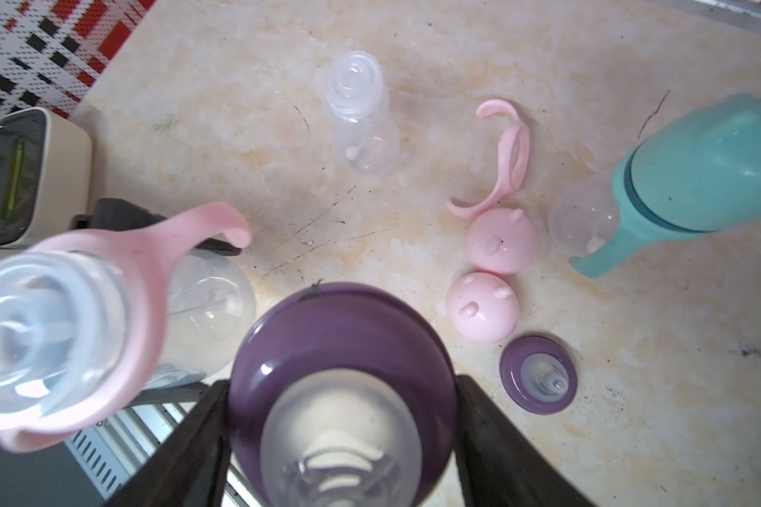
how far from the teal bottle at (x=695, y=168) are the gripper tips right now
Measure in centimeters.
23.8 cm
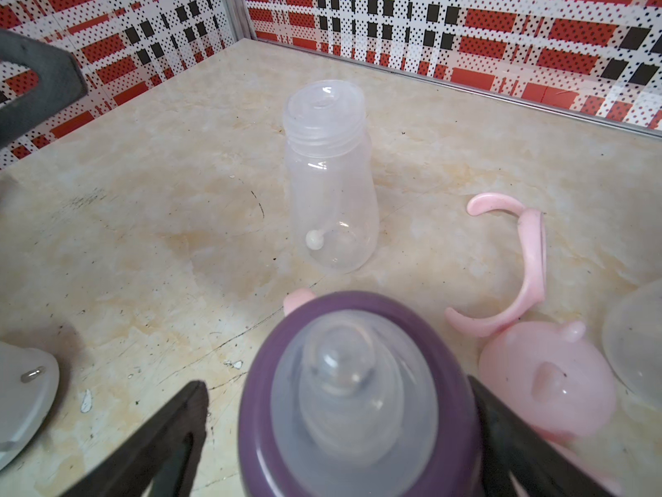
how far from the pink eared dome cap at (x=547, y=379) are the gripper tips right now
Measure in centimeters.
14.6 cm
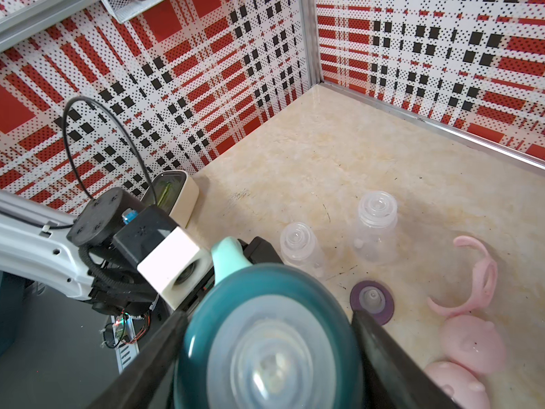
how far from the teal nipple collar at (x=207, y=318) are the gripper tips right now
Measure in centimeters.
3.0 cm
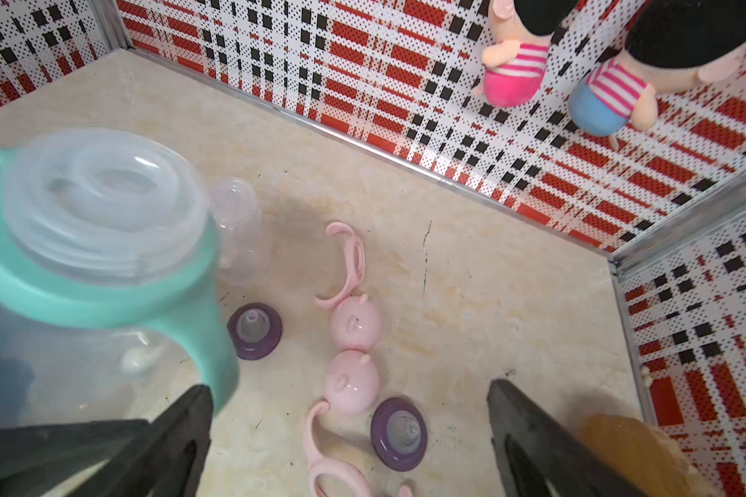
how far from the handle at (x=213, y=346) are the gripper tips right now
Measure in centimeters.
5.3 cm
